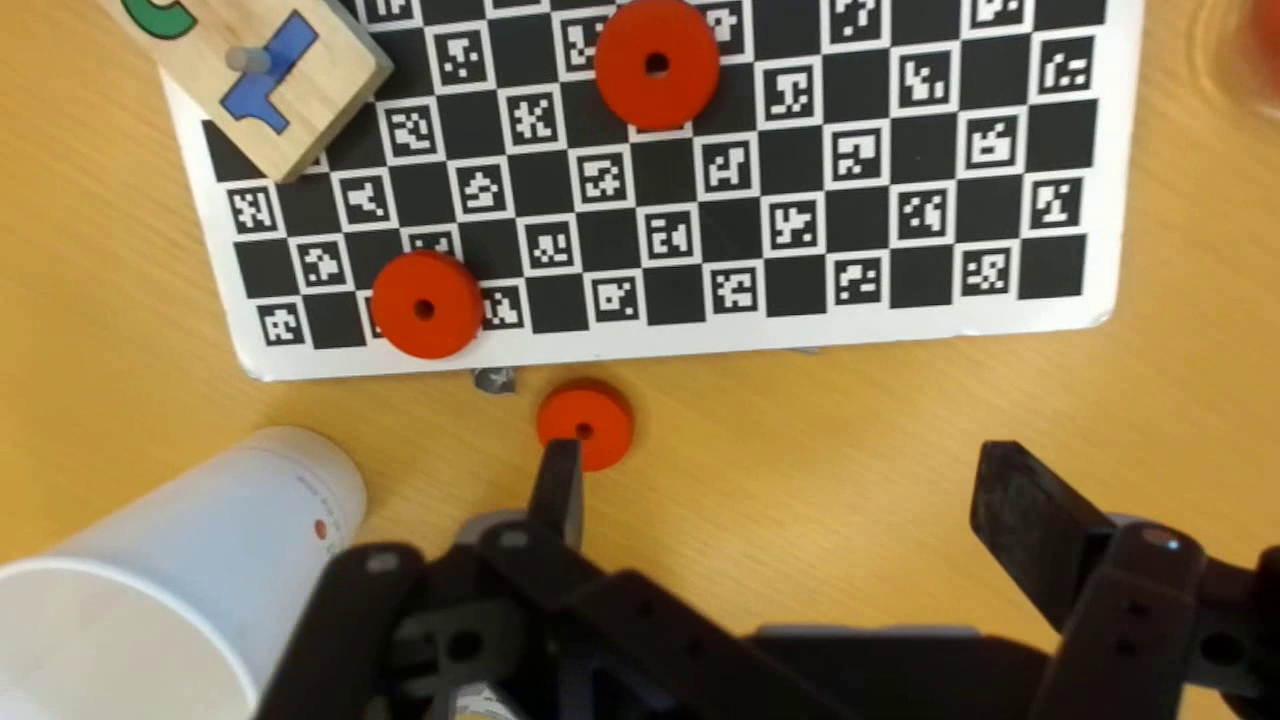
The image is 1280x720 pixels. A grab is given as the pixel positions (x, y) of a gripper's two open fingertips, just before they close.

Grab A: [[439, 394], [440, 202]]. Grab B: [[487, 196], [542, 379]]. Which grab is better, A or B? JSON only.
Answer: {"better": "A", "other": "misses"}

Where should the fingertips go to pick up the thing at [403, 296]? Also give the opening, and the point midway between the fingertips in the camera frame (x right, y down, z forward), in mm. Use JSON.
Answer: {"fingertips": [[380, 229], [481, 372]], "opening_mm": 58, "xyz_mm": [-72, -21, 250]}

